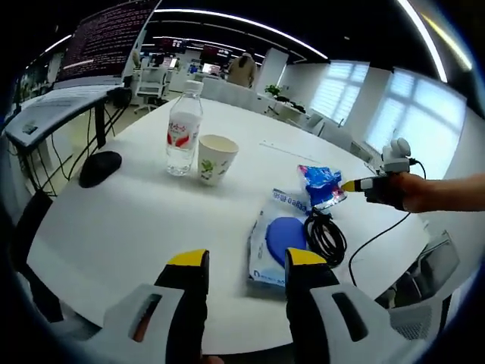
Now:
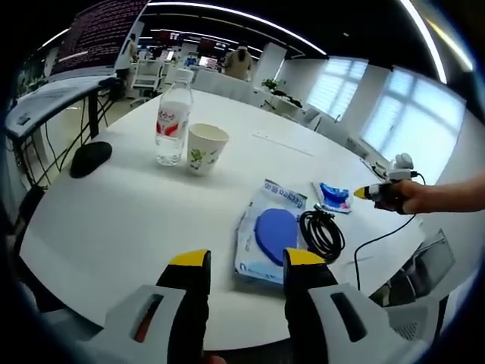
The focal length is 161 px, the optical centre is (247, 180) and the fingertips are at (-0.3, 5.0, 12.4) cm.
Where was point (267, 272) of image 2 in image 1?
[279, 278]
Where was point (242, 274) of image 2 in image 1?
[256, 280]
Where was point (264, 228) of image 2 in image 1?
[274, 236]
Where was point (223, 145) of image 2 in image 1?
[233, 156]
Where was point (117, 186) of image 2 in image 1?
[129, 197]
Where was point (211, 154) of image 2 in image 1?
[222, 165]
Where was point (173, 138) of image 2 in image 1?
[184, 149]
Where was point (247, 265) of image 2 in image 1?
[260, 272]
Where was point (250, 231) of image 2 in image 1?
[262, 239]
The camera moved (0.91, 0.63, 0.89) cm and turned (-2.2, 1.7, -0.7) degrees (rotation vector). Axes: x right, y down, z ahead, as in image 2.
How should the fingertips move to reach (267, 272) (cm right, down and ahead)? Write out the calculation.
Same point in image 1: (279, 278)
Lens distortion: too large to triangulate
Estimated depth: about 17.2 cm
Right of the camera: about 2.5 cm
Down from the camera: about 11.3 cm
From the fingertips = (right, down, depth) - fingertips = (2.5, 11.3, 17.2) - (-0.3, 5.0, 12.4) = (2.8, 6.3, 4.8) cm
Between the fingers? no
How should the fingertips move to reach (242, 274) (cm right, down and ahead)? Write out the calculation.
Same point in image 1: (256, 280)
Lens distortion: too large to triangulate
Estimated depth: about 15.2 cm
Right of the camera: about -0.5 cm
Down from the camera: about 10.1 cm
From the fingertips = (right, down, depth) - fingertips = (-0.5, 10.1, 15.2) - (-0.3, 5.0, 12.4) = (-0.2, 5.1, 2.8) cm
Between the fingers? no
